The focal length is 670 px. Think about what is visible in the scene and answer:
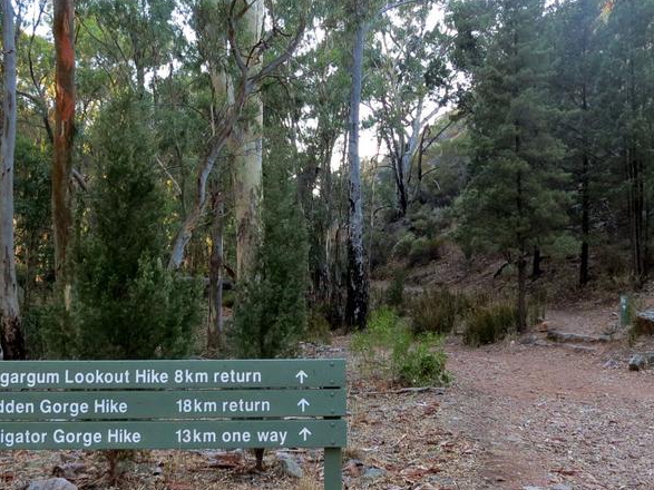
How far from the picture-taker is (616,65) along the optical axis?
59.2 feet

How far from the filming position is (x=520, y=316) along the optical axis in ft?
47.2

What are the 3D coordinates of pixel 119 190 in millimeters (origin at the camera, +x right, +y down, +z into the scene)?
(-1520, -402, 4987)

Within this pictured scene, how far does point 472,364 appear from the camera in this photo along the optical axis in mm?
11047

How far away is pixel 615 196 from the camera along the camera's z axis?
18637mm

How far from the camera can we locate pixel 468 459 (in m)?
5.51

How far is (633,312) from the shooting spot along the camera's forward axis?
1287 cm

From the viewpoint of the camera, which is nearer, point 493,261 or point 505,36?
point 505,36

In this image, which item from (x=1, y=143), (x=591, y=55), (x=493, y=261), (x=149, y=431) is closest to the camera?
(x=149, y=431)

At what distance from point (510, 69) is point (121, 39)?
9.61 meters

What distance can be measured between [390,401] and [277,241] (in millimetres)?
3057

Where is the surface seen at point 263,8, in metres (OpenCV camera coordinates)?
(-1.35, -5.07, 14.26)

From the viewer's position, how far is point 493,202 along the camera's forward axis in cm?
1476

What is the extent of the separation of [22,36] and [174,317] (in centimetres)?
1435

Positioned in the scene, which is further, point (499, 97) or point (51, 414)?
point (499, 97)

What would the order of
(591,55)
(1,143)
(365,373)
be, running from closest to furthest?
(365,373) → (1,143) → (591,55)

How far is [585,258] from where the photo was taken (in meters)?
19.6

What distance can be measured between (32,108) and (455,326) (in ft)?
45.1

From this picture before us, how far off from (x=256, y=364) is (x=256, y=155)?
35.3 ft

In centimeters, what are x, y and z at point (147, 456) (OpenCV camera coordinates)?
(-141, 166, 538)

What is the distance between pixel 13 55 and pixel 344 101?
11.6 metres

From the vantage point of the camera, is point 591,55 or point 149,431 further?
point 591,55

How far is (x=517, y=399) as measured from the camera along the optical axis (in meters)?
8.08
